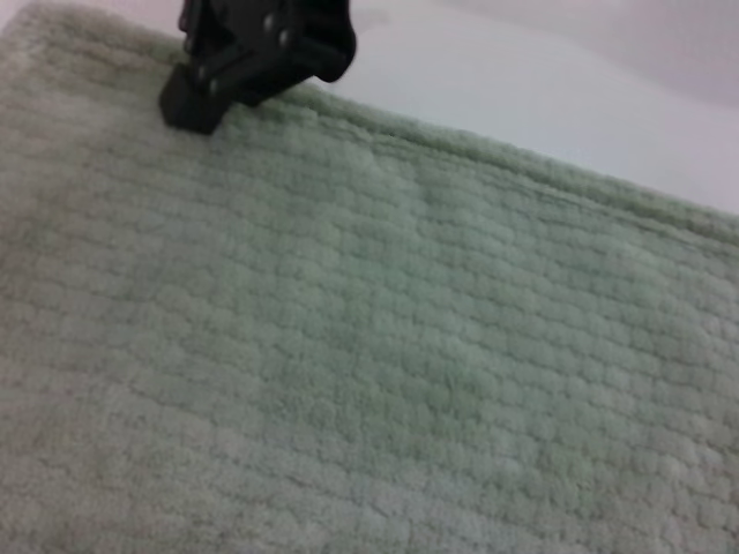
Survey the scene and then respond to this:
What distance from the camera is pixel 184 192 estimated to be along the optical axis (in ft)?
0.829

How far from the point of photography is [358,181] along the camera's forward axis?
10.57 inches

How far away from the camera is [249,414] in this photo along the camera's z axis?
211 mm

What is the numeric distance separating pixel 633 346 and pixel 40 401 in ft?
0.628

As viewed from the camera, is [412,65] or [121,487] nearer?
[121,487]

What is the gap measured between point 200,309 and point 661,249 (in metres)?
0.175

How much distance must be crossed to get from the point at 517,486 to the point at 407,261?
85mm

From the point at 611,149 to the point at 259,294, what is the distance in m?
0.176

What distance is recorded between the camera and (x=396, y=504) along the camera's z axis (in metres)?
0.204

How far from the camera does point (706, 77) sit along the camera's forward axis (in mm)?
356

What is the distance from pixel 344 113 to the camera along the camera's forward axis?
0.935ft

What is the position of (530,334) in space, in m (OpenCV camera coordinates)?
(0.058, 0.019, 0.243)

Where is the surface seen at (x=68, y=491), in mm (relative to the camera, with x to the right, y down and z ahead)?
(-79, 57, 191)

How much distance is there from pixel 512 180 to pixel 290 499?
153 mm

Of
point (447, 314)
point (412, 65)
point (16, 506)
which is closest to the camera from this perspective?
point (16, 506)

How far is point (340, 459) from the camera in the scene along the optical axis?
208 millimetres

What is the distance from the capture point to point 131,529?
0.618 ft

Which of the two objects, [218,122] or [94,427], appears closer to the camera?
[94,427]

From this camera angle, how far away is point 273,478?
0.202 meters

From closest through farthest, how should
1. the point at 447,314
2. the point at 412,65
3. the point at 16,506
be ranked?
the point at 16,506, the point at 447,314, the point at 412,65

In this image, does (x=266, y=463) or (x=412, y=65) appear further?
(x=412, y=65)

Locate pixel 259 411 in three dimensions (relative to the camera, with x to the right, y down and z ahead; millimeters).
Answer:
(-31, 40, 212)

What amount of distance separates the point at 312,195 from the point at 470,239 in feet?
0.200
